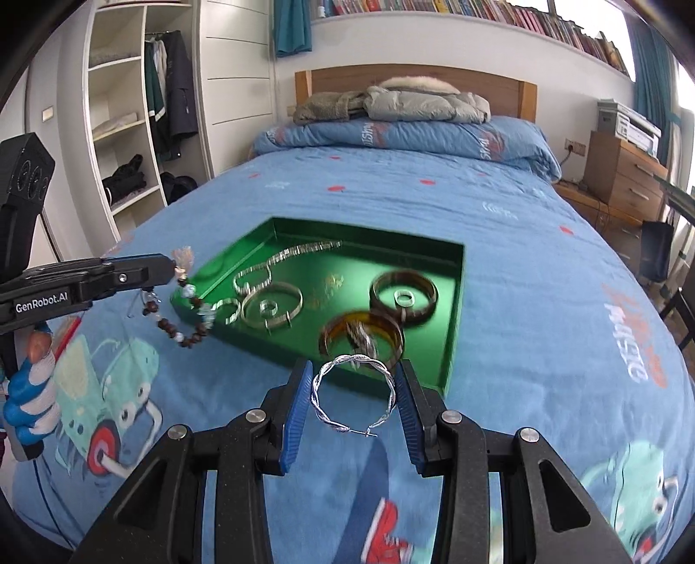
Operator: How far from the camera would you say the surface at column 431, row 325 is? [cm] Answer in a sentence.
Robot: The picture puts the surface at column 431, row 325 at a depth of 26.0 cm.
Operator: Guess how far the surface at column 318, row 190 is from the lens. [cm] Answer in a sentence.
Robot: The distance between the camera and the surface at column 318, row 190 comes out to 60.2 cm.
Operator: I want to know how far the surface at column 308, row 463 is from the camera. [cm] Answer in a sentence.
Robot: As far as I can tell, the surface at column 308, row 463 is 16.1 cm from the camera.
